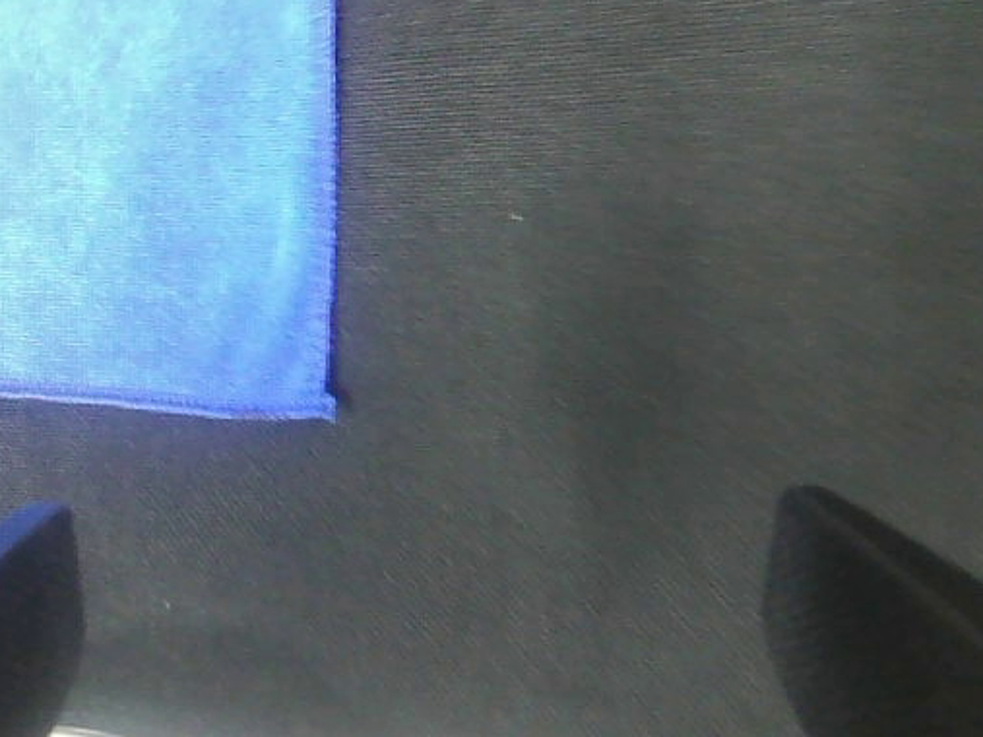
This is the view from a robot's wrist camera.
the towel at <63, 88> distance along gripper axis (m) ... 0.174
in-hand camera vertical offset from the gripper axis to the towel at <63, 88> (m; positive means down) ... -0.035
